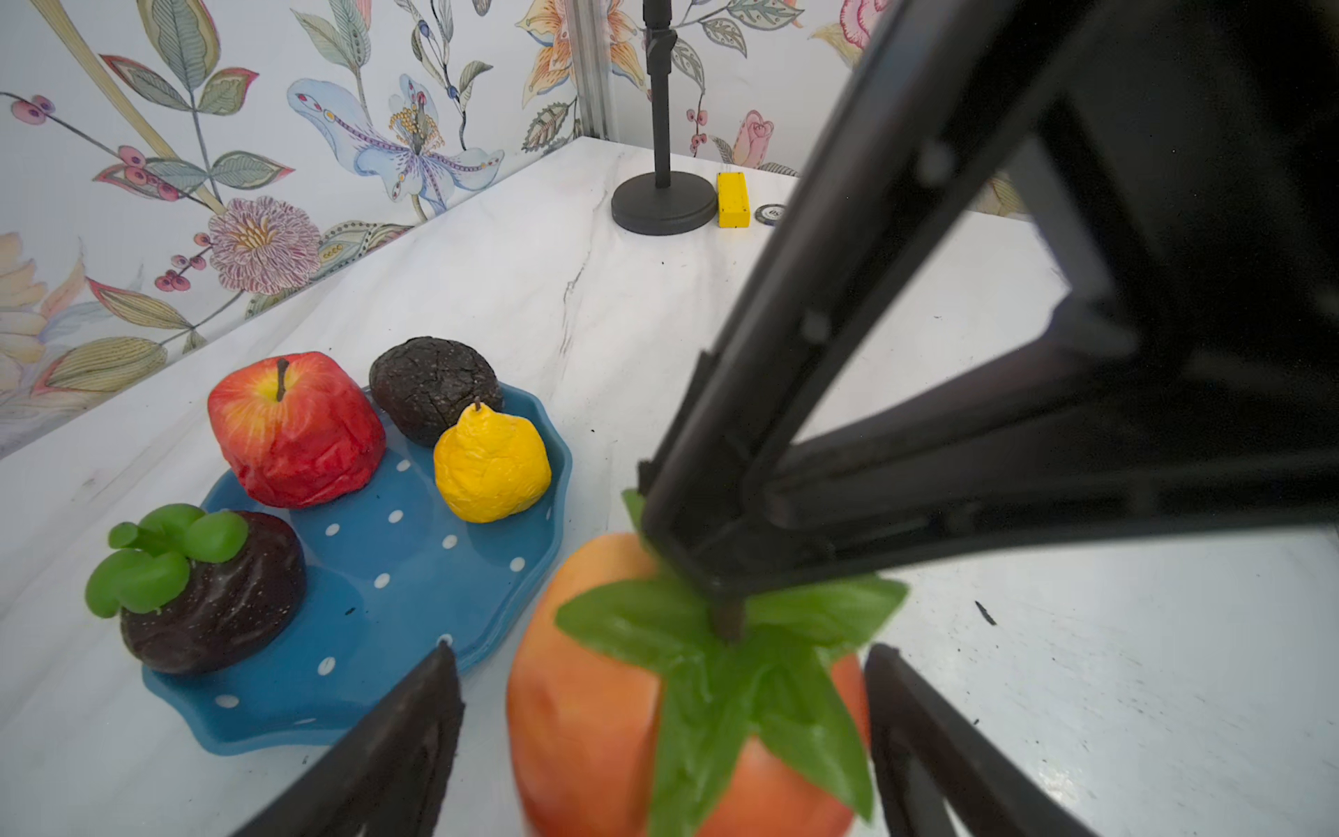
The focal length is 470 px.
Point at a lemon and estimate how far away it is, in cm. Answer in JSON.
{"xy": [490, 457], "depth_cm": 21.9}
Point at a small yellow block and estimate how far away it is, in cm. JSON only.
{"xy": [732, 190], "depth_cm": 48.7}
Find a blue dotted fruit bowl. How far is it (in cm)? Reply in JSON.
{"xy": [415, 579], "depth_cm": 23.1}
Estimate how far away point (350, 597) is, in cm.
22.6
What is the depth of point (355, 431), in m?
0.243
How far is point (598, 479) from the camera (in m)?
0.277
